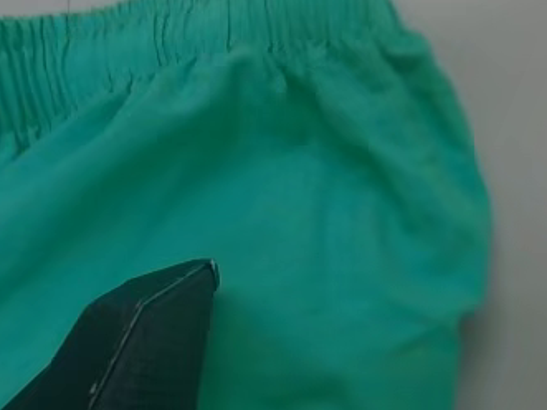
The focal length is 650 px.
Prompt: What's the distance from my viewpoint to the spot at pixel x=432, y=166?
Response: Approx. 4.1 in.

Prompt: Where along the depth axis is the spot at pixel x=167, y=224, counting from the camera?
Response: Approx. 4.5 in.

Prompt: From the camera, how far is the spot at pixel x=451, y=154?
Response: Approx. 4.2 in.

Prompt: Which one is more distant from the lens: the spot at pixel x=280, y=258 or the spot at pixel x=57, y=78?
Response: The spot at pixel x=57, y=78.

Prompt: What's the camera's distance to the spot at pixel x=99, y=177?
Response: Approx. 4.5 in.

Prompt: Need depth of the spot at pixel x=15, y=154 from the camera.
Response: Approx. 5.0 in.

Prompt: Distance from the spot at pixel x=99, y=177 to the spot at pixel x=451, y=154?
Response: Approx. 2.3 in.

